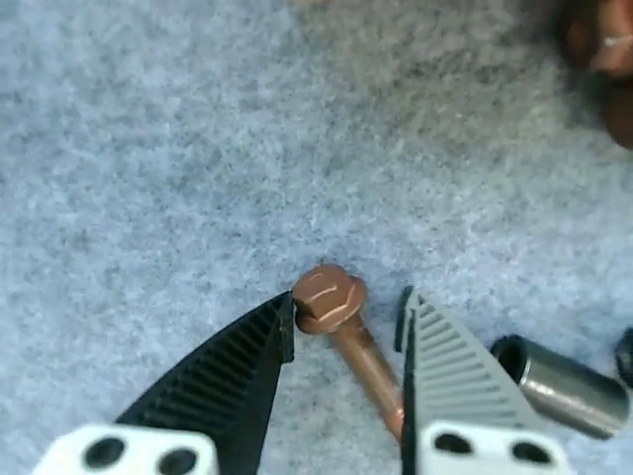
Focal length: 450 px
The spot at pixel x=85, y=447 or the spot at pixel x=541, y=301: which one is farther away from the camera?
The spot at pixel x=541, y=301
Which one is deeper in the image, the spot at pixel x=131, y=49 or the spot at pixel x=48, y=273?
The spot at pixel x=48, y=273
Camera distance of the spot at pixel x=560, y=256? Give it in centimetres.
About 11.0 cm
